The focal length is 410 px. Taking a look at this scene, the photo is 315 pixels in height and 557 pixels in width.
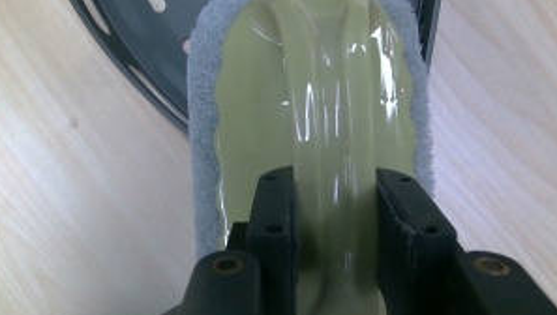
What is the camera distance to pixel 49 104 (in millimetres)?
252

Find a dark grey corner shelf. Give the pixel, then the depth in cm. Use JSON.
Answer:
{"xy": [126, 10], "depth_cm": 24.2}

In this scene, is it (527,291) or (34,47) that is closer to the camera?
(527,291)

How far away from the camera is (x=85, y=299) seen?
0.257 metres

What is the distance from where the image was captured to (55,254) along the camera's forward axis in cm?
25.7

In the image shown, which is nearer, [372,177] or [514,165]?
[372,177]

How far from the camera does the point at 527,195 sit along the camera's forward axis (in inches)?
9.09

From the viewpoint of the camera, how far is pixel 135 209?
251mm

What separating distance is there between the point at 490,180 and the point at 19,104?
28.5cm

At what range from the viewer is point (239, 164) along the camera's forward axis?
0.390 ft

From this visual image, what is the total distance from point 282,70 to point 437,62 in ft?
0.520

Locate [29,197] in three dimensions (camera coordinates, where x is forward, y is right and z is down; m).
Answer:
(0.256, -0.153, 0.025)

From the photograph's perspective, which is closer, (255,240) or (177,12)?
(255,240)

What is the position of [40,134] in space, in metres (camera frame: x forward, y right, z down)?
(0.254, -0.144, -0.014)

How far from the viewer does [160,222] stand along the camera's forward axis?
0.250 metres

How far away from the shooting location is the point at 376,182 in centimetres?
9.9

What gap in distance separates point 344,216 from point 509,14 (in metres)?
0.198

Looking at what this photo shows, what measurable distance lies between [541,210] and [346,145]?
195 mm
